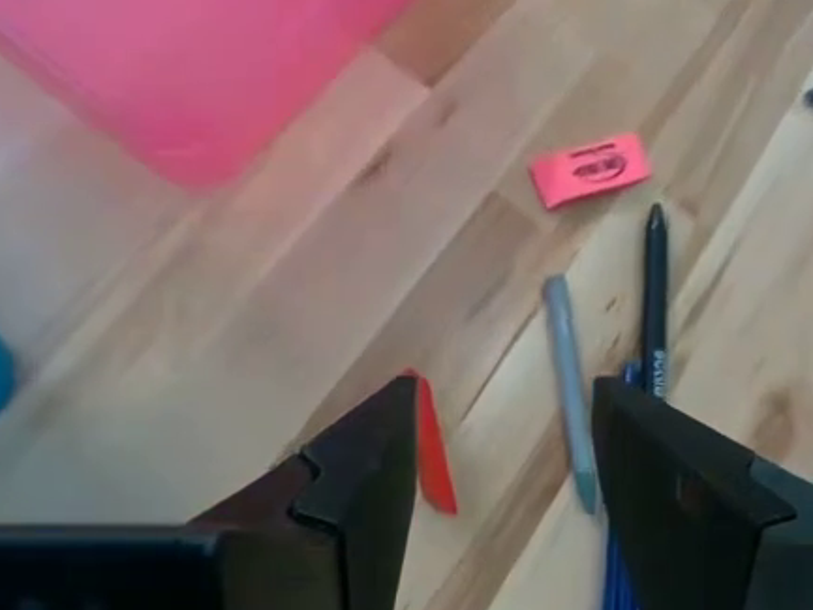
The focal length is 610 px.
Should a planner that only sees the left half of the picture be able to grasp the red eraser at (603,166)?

no

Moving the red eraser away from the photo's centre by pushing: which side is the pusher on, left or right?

left

